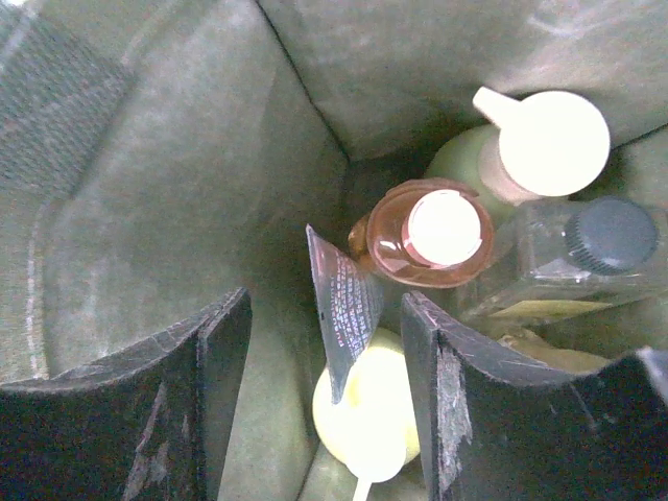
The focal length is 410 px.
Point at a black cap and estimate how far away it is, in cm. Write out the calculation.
Position in the image: (613, 234)
Opposite edges: (593, 200), (628, 269)
Apparent size = sqrt((628 - 593)^2 + (269 - 200)^2) = 77 px
Physical size ≈ 3.5 cm
Distance from the camera = focal length * physical size / apparent size = 410 * 3.5 / 77 = 18.6 cm
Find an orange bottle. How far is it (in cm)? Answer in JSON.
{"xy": [428, 235], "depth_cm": 16.4}
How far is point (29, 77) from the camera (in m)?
0.090
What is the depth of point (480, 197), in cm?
22.6
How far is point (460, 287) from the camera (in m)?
0.330
